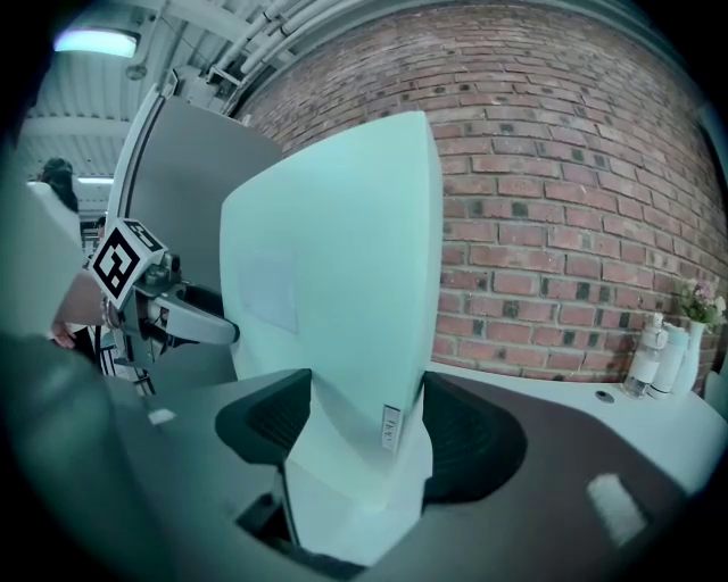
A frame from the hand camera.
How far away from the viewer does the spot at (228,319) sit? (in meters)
0.136 meters
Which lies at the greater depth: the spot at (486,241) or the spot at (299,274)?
The spot at (486,241)
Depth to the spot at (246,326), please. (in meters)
0.128 meters
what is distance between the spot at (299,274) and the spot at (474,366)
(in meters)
0.470 meters
